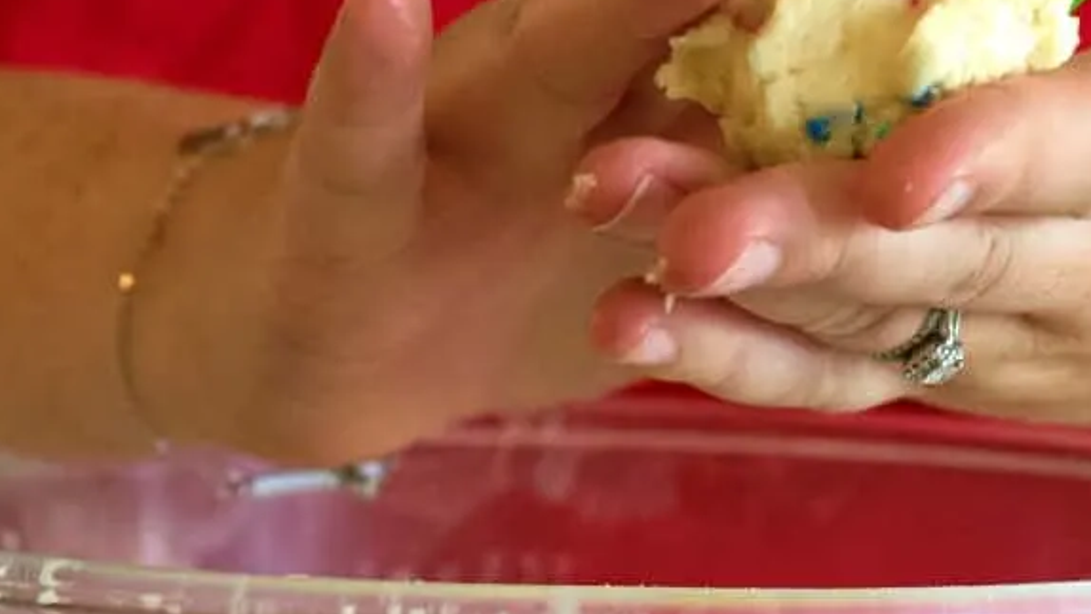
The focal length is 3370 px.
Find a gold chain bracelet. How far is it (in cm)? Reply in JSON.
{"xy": [160, 227], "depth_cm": 47.9}
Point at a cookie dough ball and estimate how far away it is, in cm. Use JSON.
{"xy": [869, 35], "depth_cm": 39.7}
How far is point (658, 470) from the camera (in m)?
0.508
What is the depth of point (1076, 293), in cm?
40.6
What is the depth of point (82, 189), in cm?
49.2
